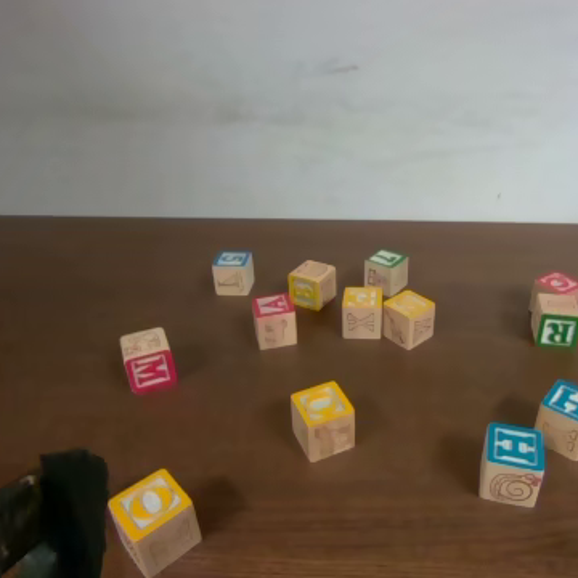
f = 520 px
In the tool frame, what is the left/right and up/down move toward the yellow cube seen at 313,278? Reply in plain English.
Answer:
The sideways and vertical offset from the gripper's axis to the yellow cube seen at 313,278 is 4.1 cm to the left and 11.3 cm down.
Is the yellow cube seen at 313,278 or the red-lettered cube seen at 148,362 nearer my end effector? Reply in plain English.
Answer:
Of the two candidates, the yellow cube seen at 313,278 and the red-lettered cube seen at 148,362, the one nearest the TCP is the red-lettered cube.
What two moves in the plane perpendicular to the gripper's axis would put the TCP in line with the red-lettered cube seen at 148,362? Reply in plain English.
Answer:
To center the red-lettered cube seen at 148,362 on the tool axis, the gripper moves 14.5 cm to the left and 12.8 cm down.
